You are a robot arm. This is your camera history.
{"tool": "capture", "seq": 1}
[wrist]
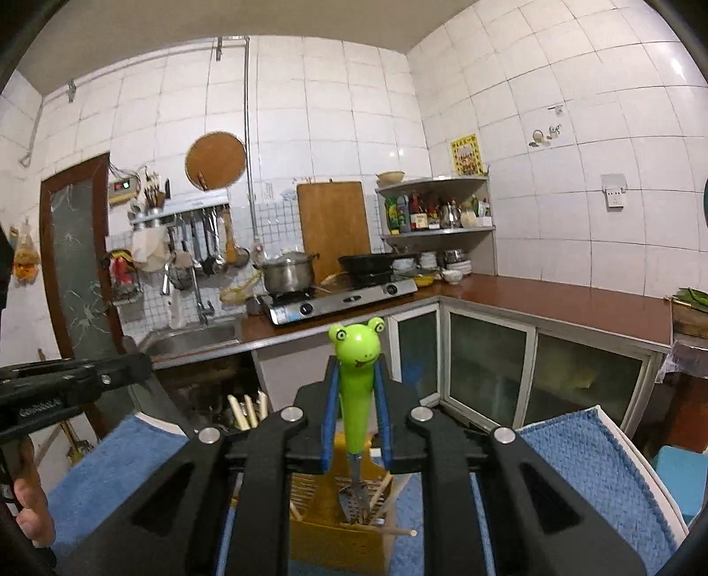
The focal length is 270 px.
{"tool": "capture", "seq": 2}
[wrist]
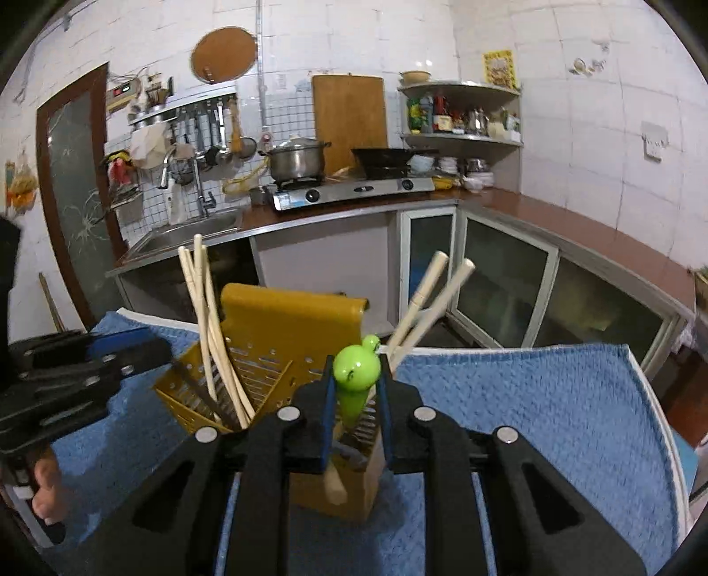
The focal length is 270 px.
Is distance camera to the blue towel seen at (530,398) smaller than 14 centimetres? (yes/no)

no

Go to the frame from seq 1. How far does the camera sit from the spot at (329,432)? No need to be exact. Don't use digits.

eight centimetres

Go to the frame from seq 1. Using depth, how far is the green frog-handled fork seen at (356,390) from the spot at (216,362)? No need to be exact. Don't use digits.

one hundred nine centimetres

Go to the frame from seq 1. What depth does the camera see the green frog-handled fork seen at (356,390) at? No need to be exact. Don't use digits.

eleven centimetres

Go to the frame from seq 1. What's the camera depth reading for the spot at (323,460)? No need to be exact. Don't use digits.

seven centimetres

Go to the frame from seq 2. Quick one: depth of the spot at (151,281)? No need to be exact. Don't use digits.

eighty-nine centimetres

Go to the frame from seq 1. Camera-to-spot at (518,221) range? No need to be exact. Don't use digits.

one hundred thirty-seven centimetres

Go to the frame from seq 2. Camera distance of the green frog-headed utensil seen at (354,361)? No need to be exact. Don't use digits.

eleven centimetres

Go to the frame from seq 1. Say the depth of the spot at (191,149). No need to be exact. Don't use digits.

one hundred twenty centimetres

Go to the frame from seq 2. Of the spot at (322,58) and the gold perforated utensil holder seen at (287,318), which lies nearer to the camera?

the gold perforated utensil holder seen at (287,318)

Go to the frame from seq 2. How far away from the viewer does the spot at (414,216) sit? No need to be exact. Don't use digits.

one hundred eleven centimetres

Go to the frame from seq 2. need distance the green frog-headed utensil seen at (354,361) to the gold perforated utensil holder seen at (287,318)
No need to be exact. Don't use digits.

eight centimetres

